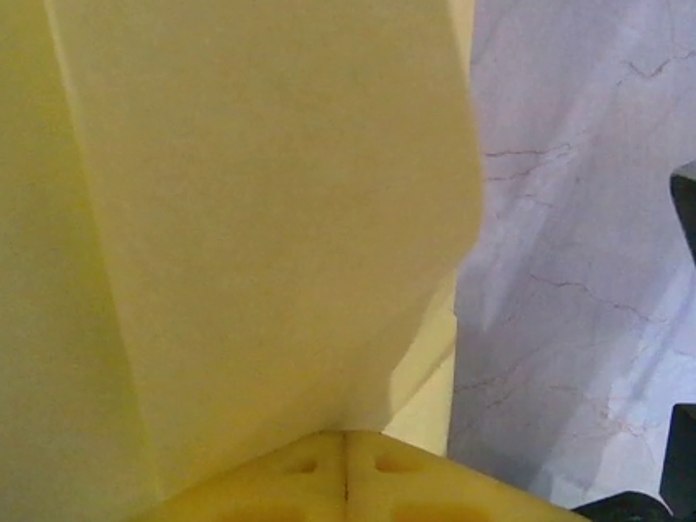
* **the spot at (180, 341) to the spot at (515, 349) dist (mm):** 81
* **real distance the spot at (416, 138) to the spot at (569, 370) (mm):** 88
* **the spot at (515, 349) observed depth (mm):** 131
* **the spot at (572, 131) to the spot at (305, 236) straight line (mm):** 74
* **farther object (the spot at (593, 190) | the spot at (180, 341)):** spot at (593, 190)
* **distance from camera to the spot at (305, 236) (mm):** 79
